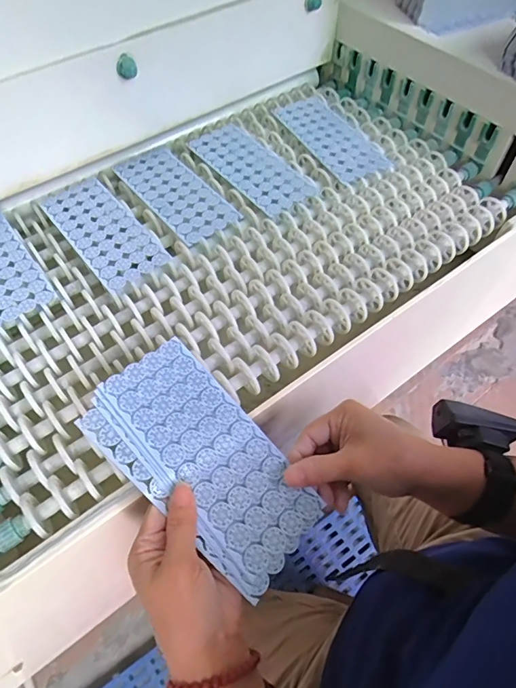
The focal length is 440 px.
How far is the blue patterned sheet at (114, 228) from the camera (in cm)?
52.3
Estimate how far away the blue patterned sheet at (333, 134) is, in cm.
62.8
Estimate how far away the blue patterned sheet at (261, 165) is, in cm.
58.5
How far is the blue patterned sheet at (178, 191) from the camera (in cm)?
55.8
